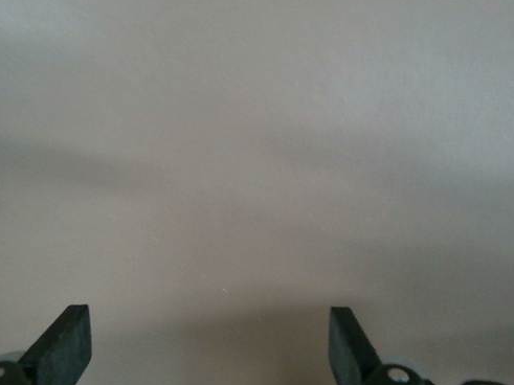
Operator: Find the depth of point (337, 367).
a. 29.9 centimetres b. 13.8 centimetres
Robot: b.
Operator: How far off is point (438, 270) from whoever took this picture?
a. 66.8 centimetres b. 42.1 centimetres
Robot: b.
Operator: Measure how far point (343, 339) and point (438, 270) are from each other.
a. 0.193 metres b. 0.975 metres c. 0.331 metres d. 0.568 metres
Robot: c.
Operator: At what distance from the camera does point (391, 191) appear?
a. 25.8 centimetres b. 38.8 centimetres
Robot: b.
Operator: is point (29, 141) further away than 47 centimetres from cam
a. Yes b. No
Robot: b.
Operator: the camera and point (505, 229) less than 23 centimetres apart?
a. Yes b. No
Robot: b.
